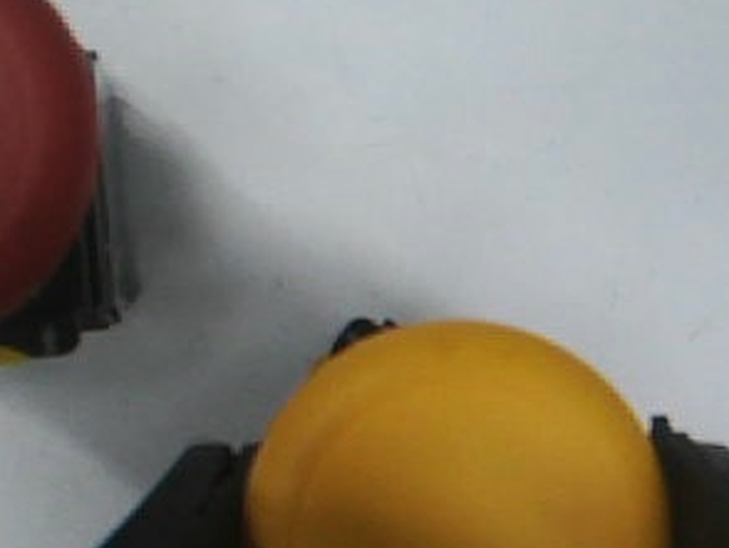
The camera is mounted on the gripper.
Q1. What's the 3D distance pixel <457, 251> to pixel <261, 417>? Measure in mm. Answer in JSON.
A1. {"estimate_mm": 39}

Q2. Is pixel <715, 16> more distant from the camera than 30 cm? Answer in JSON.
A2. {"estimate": false}

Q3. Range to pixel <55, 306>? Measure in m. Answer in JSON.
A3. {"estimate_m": 0.141}

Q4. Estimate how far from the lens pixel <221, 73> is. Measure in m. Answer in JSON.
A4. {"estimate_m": 0.184}

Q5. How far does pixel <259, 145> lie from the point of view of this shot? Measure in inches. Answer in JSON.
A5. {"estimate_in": 7.3}

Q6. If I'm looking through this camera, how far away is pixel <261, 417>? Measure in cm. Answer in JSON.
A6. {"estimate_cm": 18.3}

